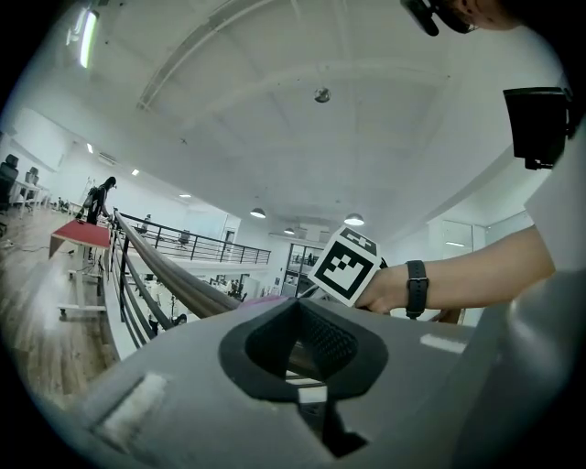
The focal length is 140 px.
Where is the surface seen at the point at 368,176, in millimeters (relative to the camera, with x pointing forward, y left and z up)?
(3377, -1988, 1477)

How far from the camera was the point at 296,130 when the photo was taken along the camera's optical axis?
8.590 feet

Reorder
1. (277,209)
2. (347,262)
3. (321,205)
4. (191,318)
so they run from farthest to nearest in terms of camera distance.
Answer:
(277,209), (321,205), (191,318), (347,262)

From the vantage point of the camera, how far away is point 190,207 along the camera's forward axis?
682.7cm

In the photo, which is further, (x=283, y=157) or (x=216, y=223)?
(x=216, y=223)

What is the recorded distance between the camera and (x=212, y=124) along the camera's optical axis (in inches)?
100.35

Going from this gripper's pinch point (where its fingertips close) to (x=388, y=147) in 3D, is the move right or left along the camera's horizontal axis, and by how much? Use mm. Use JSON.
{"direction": "right", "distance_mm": 1968}

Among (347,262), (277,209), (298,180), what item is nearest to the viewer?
(347,262)

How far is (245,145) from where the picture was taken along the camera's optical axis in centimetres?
324.0

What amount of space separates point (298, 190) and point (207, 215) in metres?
5.15

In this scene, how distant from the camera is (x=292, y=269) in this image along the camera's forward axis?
8237mm

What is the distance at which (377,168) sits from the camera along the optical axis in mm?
3000

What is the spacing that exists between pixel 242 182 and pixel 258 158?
1.77m

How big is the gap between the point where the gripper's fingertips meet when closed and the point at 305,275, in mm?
8311

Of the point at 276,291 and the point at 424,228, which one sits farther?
the point at 276,291

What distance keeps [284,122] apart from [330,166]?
161.6 centimetres

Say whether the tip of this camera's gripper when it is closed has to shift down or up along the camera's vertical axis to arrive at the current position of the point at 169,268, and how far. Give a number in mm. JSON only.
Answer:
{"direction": "down", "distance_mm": 66}

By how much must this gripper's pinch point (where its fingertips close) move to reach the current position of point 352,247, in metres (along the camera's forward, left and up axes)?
(0.044, -0.058, 0.033)

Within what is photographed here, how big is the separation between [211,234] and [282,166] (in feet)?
16.18

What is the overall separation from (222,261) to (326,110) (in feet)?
19.82

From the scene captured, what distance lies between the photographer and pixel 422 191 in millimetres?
1940

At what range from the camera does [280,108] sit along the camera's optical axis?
2.15m

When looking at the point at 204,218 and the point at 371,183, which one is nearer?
the point at 371,183

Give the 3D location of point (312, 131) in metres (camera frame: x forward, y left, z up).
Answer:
(2.555, -0.364, 2.100)

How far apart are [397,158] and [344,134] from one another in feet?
4.42

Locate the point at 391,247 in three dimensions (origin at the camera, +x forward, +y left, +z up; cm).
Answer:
(430.5, -338.8, -61.2)

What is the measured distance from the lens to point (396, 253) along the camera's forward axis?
366.5 centimetres
